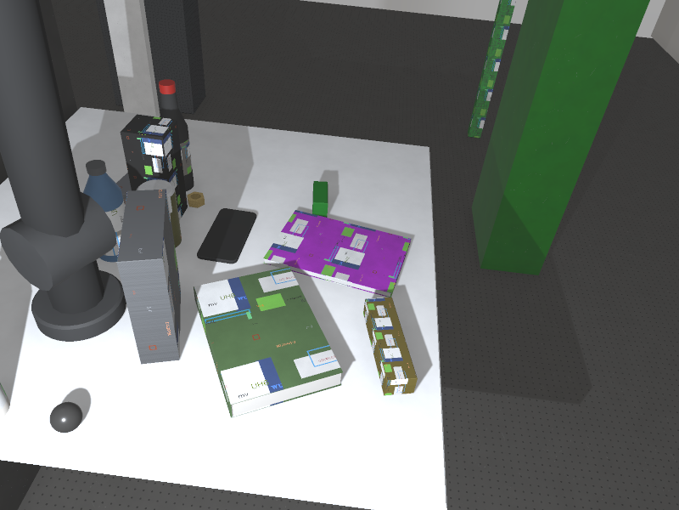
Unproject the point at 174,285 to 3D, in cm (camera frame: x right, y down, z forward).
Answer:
(-25.4, 4.6, 86.5)

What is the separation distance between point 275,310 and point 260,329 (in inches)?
1.81

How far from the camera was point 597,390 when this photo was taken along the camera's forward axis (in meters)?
1.848

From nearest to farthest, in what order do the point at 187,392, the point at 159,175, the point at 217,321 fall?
the point at 187,392 → the point at 217,321 → the point at 159,175

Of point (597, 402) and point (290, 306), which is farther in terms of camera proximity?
point (597, 402)

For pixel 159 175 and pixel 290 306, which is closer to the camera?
pixel 290 306

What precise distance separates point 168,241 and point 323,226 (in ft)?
1.231

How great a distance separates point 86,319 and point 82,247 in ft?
0.417

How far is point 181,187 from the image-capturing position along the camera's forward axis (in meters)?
1.106

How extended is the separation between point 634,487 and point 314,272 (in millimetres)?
1224

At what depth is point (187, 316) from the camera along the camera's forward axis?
3.053ft

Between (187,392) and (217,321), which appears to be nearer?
(187,392)

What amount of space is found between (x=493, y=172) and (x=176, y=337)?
1.714 meters

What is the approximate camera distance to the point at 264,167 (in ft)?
4.273

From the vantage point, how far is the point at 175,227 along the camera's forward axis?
102.9cm

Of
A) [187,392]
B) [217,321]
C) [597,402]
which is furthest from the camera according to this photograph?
[597,402]

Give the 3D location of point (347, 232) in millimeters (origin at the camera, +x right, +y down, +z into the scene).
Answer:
(16, -45, 1116)

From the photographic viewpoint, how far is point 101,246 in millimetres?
832

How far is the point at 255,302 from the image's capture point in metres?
0.924

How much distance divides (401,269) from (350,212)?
0.655 ft

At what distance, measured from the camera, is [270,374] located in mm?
815

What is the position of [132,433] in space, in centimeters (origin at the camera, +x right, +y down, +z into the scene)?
(-28.0, 24.2, 76.1)

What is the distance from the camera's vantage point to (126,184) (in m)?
1.160
